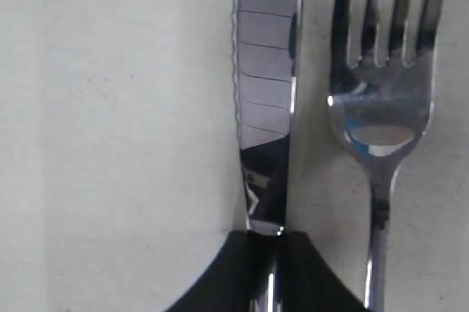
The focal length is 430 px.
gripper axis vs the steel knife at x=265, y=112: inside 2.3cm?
No.
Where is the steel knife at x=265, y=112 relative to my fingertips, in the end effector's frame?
0.1cm to the right; 4.5cm up; 0.7cm forward.
